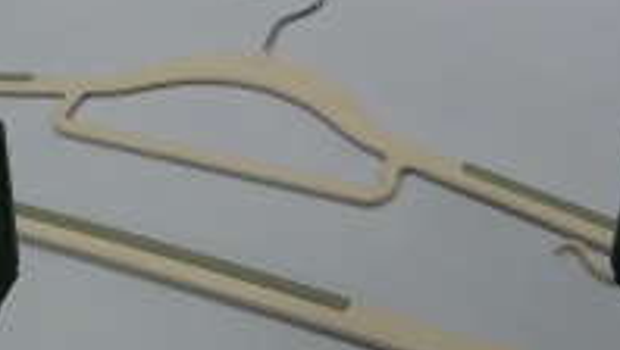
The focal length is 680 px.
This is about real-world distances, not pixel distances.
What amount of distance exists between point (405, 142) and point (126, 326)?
0.429ft

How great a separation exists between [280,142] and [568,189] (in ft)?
0.371

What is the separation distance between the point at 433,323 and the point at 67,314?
123 mm

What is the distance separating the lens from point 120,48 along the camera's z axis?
33.2cm

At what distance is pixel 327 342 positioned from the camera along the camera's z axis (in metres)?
0.227

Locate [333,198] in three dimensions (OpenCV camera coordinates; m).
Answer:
(0.008, 0.009, 0.266)

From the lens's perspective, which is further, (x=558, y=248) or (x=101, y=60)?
(x=101, y=60)

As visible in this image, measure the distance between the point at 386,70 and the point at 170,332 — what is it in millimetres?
156

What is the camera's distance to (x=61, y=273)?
244 millimetres

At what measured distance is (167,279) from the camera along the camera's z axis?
242 mm

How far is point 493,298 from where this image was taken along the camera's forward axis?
9.33 inches

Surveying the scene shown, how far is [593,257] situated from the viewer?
245 millimetres

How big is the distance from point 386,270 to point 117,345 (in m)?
0.094

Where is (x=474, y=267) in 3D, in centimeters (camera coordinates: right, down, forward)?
(5.6, 3.1, 24.5)

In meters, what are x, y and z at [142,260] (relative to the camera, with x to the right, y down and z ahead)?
(-0.061, 0.031, 0.246)

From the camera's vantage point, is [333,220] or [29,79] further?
[29,79]

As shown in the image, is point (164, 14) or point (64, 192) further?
point (164, 14)

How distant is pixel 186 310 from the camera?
9.22 inches

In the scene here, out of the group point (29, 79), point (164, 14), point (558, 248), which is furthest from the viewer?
point (164, 14)

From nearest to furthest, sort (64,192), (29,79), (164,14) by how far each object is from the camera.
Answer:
(64,192) < (29,79) < (164,14)

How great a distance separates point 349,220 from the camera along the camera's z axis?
25.9 cm

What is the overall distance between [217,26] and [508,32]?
144 mm

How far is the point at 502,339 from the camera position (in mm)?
227
